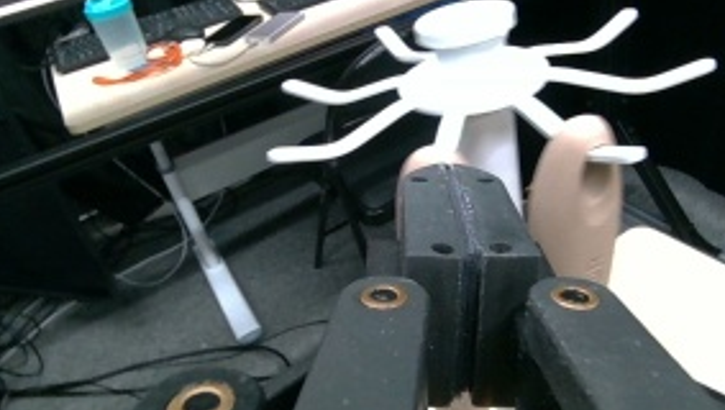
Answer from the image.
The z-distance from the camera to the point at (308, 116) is 1.79 m.
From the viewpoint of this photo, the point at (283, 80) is 1.06 m away.
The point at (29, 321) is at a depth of 1.81 m.
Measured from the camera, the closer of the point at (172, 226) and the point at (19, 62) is the point at (19, 62).
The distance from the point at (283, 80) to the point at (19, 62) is 0.82 m.
